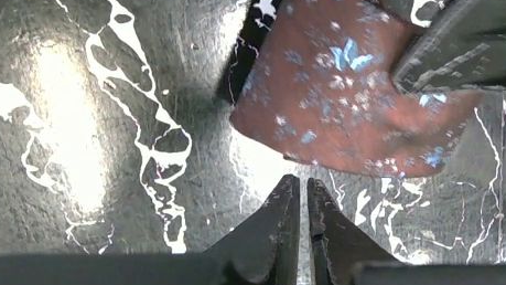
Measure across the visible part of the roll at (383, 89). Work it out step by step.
Physical size: about 9.2 cm
Opposite edges: (266, 37), (463, 125)
Size in pixels = sqrt((463 - 266)^2 + (125 - 37)^2) = 216 px
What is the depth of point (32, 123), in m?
0.191
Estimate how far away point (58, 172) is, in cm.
20.0
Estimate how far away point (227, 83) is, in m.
0.214
